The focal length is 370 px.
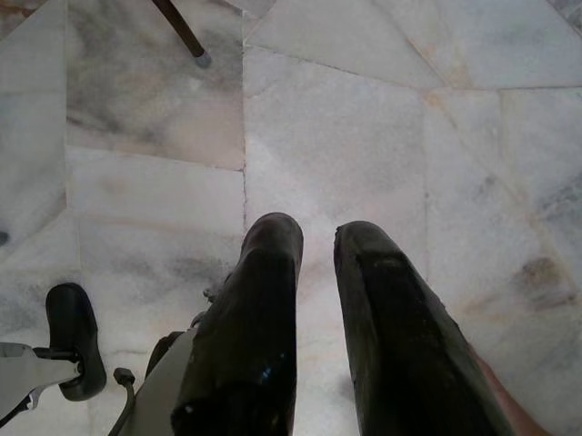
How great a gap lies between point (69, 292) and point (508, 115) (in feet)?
2.737

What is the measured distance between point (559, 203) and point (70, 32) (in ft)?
3.061

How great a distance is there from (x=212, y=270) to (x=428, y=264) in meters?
0.383

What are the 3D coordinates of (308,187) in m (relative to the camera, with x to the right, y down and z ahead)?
(0.034, -0.048, 0.649)

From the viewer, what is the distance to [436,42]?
66.8cm

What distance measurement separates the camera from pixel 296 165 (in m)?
0.649

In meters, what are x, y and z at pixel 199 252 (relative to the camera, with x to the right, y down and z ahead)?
(-0.156, 0.065, 0.639)

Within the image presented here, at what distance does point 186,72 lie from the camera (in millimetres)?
648

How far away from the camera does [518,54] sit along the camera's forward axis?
673mm

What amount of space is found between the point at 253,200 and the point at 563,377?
2.103ft

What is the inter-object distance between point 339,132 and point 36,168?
0.533 metres

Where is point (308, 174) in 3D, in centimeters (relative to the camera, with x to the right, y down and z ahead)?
(3.4, -7.0, 65.0)

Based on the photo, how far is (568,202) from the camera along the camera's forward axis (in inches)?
26.24

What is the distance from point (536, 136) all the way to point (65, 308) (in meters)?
0.878

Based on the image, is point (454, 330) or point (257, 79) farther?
point (257, 79)

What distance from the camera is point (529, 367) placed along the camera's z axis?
658 mm

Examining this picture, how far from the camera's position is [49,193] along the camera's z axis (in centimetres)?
63.6

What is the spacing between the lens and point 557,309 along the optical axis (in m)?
0.660

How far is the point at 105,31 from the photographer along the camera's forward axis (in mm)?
650

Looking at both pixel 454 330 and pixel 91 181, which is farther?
pixel 91 181
